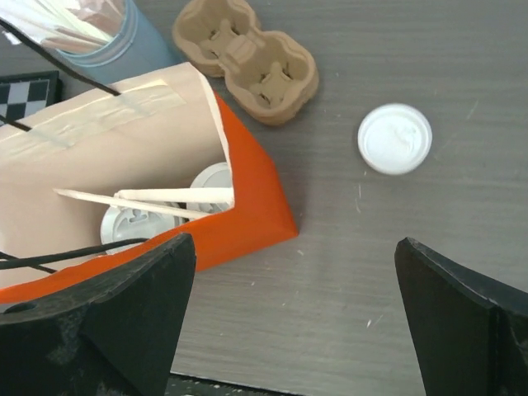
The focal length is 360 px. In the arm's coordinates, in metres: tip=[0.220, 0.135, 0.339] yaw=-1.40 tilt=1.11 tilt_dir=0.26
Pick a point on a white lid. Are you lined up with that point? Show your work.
White lid: at (394, 136)
Spot straight below the gripper: (343, 273)
Offset right in the image ≈ 0.073 m
Offset up in the image ≈ 0.173 m
Image right, in the arm's axes = (cos(yaw), sin(yaw)) = (cos(-1.40), sin(-1.40)) = (0.170, -0.985)
Image up, in the arm's axes = (-sin(yaw), cos(yaw)) = (0.985, 0.170)
Move = offset right · image right + offset up · image up = 0.073 · (0.170, -0.985) + 0.173 · (0.985, 0.170) = (0.183, -0.042) m
New position = tip + move = (0.220, 0.135) + (0.183, -0.042) = (0.403, 0.093) m
Distance to move = √(0.183² + (-0.042)²) = 0.188 m
Lined up (within 0.02 m)? 0.188 ≥ 0.02, so no
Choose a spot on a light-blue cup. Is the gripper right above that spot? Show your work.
Light-blue cup: at (137, 53)
Spot straight below the gripper: (343, 273)
Offset right in the image ≈ -0.236 m
Offset up in the image ≈ 0.262 m
Image right, in the arm's axes = (cos(yaw), sin(yaw)) = (cos(-1.40), sin(-1.40)) = (0.170, -0.985)
Image up, in the arm's axes = (-sin(yaw), cos(yaw)) = (0.985, 0.170)
Move = offset right · image right + offset up · image up = -0.236 · (0.170, -0.985) + 0.262 · (0.985, 0.170) = (0.218, 0.277) m
New position = tip + move = (0.220, 0.135) + (0.218, 0.277) = (0.438, 0.412) m
Distance to move = √(0.218² + 0.277²) = 0.352 m
Lined up (within 0.02 m)? 0.352 ≥ 0.02, so no
